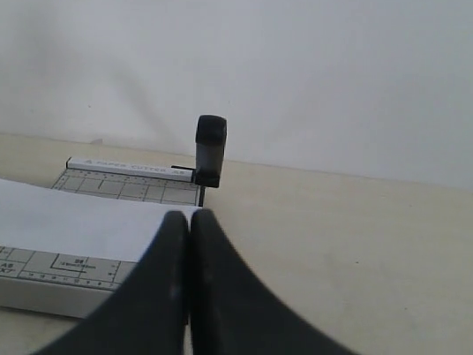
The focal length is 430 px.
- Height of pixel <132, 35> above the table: 0.185 m.
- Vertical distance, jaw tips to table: 0.235 m.
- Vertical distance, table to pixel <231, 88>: 0.120 m.
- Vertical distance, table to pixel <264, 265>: 0.000 m.
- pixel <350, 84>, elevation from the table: 0.146 m.
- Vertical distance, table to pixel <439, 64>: 0.186 m.
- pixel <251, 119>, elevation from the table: 0.074 m.
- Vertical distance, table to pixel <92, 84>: 0.103 m.
